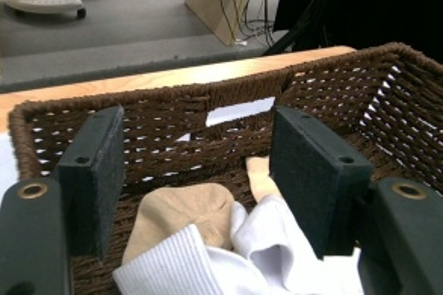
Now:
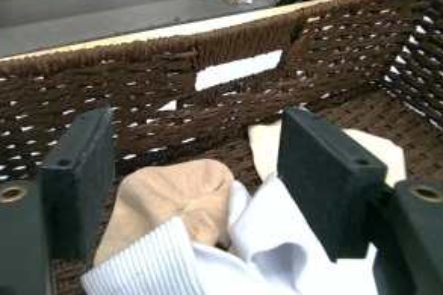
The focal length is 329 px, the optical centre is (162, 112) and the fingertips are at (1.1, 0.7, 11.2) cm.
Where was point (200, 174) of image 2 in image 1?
[206, 195]
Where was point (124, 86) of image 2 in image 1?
[152, 121]
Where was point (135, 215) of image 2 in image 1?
[153, 226]
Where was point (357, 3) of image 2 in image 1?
[333, 63]
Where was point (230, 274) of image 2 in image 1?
[233, 268]
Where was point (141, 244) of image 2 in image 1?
[161, 245]
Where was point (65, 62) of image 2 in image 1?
[113, 101]
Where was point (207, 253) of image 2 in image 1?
[216, 252]
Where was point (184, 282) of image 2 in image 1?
[200, 271]
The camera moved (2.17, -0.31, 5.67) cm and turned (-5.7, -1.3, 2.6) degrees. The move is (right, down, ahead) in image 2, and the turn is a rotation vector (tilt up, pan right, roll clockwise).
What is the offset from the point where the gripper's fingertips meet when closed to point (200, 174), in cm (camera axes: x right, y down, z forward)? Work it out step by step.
Match in image 1: (206, 195)
Lens distortion: small
Without the rotation = (206, 195) rotated by (5.7, 1.3, -2.6) degrees = (216, 159)
Parallax in x = 216 - 200 = 16 px
Pixels from centre = 216 - 162 = 54 px
Depth = (focal length · move right - pixels from centre · move ahead) / parallax = (329 · 2.17 - 54 · 5.67) / 16 = (713.93 - 306.18) / 16 = 407.75 / 16 = 25.5 cm
Right of the camera = (x - centre x) · depth / focal length = (200 - 162) · 25.5 / 329 = 2.9 cm
Down from the camera = (y - centre y) · depth / focal length = (174 - 112) · 25.5 / 329 = 4.8 cm
Offset = (right, down, depth) - fingertips = (2.9, 4.8, 25.5) - (1.1, 0.7, 11.2) = (1.8, 4.1, 14.3) cm
Would the fingertips close on that exact spot? no
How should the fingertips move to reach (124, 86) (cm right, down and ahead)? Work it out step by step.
Match in image 1: (152, 121)
Lens distortion: small
Without the rotation = (152, 121) rotated by (5.7, 1.3, -2.6) degrees = (159, 89)
Parallax in x = 159 - 124 = 35 px
Pixels from centre = 159 - 162 = -3 px
Depth = (focal length · move right - pixels from centre · move ahead) / parallax = (329 · 2.17 - (-3) · 5.67) / 35 = (713.93 - (-17.01)) / 35 = 730.94 / 35 = 20.9 cm
Right of the camera = (x - centre x) · depth / focal length = (124 - 162) · 20.9 / 329 = -2.4 cm
Down from the camera = (y - centre y) · depth / focal length = (86 - 112) · 20.9 / 329 = -1.7 cm
Offset = (right, down, depth) - fingertips = (-2.4, -1.7, 20.9) - (1.1, 0.7, 11.2) = (-3.5, -2.4, 9.7) cm
Would the fingertips close on that exact spot? no
